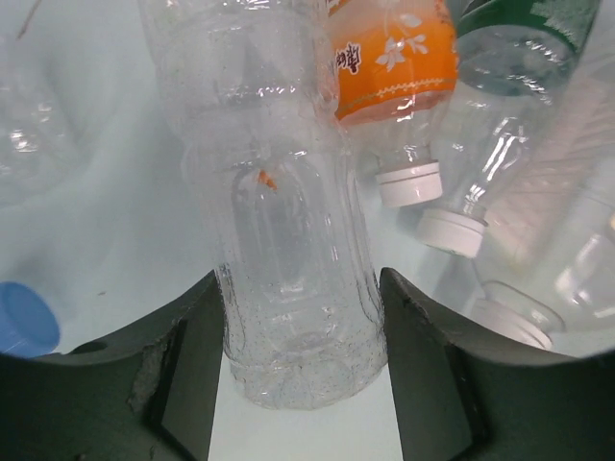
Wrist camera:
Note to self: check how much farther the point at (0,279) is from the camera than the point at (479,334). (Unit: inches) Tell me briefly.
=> That's about 3.1 inches.
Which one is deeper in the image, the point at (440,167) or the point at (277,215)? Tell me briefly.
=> The point at (440,167) is further.
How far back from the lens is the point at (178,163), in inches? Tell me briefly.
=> It's about 7.0 inches away.
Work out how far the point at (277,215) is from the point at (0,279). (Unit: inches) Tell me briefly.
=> approx 5.1 inches
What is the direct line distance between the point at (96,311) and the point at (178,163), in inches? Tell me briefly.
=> Around 3.1 inches, point to point.
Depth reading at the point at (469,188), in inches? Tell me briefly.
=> Estimated at 7.1 inches.
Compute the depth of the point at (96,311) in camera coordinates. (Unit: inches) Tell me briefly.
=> 6.7 inches from the camera.
